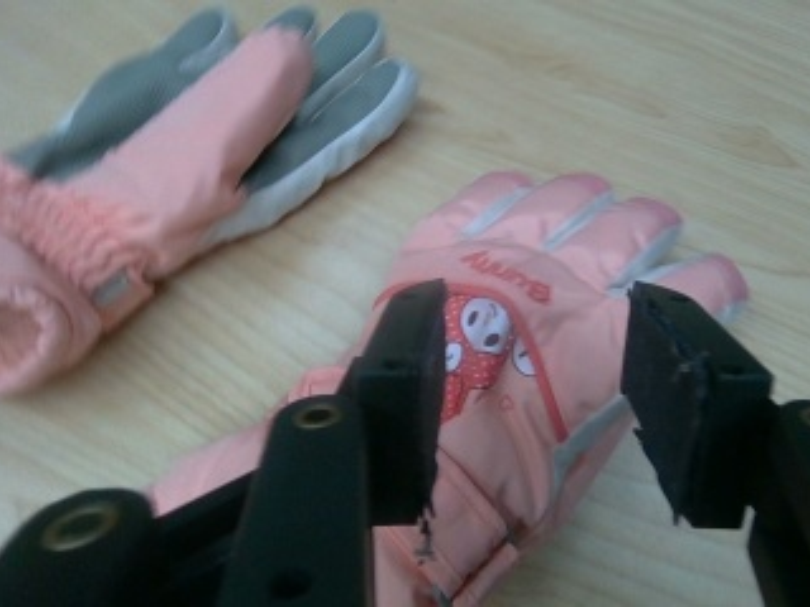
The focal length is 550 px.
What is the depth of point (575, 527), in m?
0.18
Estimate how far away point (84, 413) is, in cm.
18.8
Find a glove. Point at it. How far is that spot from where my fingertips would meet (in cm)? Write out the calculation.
Where the fingertips would meet: pixel (526, 335), depth ≈ 11.2 cm
Glove: pixel (208, 132), depth ≈ 19.4 cm
Ahead = object depth - fingertip depth = 19.4 - 11.2 = 8.2 cm
Right of the fingertips ≈ -10.6 cm
Down from the fingertips ≈ -6.7 cm
Straight-line distance = sqrt(ahead^2 + right^2 + down^2) = sqrt(8.2^2 + (-10.6)^2 + (-6.7)^2) = 15.0 cm
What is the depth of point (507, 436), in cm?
14.7
